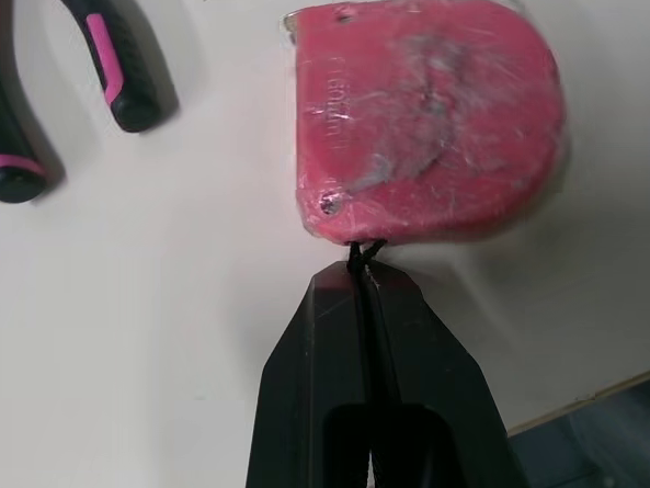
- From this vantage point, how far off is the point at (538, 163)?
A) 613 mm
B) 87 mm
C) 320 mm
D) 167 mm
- B
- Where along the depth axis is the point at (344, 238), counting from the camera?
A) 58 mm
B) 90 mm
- B
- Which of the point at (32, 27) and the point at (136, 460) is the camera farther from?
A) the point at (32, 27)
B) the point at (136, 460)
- A
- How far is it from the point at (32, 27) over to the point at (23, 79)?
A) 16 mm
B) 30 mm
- A
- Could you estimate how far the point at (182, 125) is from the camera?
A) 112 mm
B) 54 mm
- A
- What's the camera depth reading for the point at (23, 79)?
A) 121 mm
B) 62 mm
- A
